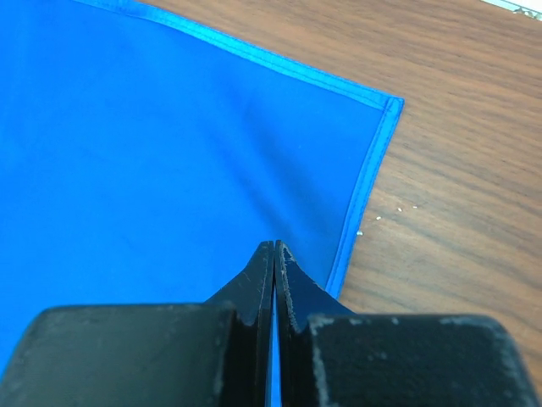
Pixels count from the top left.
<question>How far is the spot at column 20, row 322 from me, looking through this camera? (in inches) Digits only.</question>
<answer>9.1</answer>
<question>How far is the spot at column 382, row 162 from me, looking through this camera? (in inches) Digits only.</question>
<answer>7.6</answer>
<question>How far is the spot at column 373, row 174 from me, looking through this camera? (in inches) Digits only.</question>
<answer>7.7</answer>
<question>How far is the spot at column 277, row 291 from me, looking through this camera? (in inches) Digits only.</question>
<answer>3.6</answer>
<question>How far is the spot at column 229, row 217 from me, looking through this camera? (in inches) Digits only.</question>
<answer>8.2</answer>
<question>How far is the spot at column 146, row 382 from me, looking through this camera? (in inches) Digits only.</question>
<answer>1.2</answer>
